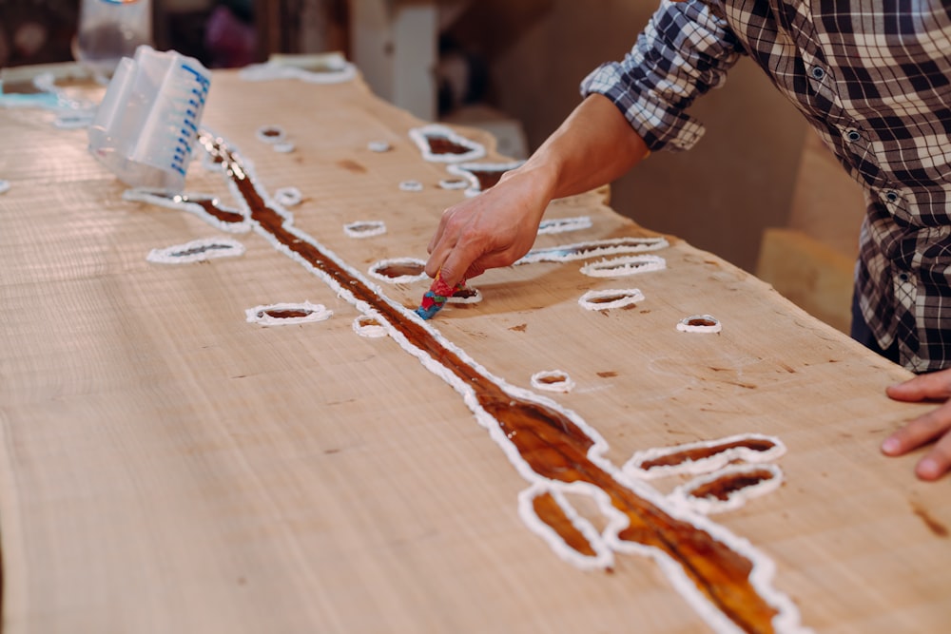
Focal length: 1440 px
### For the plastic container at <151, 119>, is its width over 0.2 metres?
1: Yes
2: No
2

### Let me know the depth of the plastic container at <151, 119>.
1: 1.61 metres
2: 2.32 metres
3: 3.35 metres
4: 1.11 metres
1

